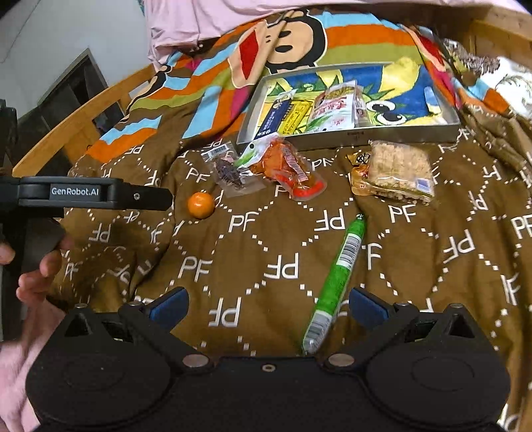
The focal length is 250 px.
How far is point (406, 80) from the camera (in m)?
0.375
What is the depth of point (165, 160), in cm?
34.6
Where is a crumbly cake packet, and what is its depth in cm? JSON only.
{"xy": [399, 173], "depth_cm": 23.1}
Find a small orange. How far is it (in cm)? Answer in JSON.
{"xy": [200, 205], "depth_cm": 28.6}
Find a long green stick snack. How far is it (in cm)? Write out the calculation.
Location: (338, 275)
Endpoints: (324, 281), (346, 289)
Size in pixels = √((346 − 324)² + (289 − 281)²) = 23 px
Physical size ≈ 1.9 cm
Depth = focal length × physical size / size in pixels = 250 × 1.9 / 23 = 20.7 cm
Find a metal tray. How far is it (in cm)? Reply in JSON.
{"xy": [349, 136], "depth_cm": 31.7}
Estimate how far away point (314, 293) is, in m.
0.200
